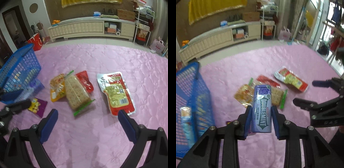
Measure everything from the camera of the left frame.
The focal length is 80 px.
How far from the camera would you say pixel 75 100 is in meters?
0.202

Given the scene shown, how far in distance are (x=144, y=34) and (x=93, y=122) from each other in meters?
1.672

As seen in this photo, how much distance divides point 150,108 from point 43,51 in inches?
23.67

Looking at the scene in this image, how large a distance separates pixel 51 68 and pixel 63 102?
17.8 cm

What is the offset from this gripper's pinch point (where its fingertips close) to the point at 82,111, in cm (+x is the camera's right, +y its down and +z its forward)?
(-1.2, 2.8, 7.2)

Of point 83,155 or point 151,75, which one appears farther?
point 151,75

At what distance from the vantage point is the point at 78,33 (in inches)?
51.69

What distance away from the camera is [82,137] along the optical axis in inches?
6.27

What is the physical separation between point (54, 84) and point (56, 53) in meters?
0.212

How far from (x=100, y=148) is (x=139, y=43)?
169.5 centimetres

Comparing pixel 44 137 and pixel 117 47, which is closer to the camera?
pixel 44 137

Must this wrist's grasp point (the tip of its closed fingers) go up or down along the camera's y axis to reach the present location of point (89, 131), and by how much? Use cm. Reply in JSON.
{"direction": "down", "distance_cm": 7.1}

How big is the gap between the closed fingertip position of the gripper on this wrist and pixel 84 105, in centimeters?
7.0

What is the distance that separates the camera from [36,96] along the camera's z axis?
0.810 feet

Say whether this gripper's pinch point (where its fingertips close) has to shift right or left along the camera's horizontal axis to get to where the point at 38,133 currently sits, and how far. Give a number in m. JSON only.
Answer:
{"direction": "left", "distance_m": 0.054}

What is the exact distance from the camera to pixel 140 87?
0.208 meters

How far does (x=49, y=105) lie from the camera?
0.220m

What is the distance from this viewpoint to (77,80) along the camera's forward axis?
23.8 centimetres

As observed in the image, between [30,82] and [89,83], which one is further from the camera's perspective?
[30,82]

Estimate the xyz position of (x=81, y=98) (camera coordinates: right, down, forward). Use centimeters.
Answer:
(-0.7, 3.7, 19.9)

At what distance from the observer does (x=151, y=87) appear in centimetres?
20.0

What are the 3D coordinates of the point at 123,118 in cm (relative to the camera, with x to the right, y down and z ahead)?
(5.0, 4.4, 8.6)

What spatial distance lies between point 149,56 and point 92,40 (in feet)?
3.914

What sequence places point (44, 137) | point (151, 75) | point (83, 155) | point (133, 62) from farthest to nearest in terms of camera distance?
point (133, 62)
point (151, 75)
point (83, 155)
point (44, 137)

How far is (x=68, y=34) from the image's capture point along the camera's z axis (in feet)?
4.443

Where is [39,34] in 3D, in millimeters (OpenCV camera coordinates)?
(-1107, -1238, 1458)

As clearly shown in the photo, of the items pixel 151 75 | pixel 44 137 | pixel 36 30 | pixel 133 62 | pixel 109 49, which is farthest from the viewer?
pixel 36 30
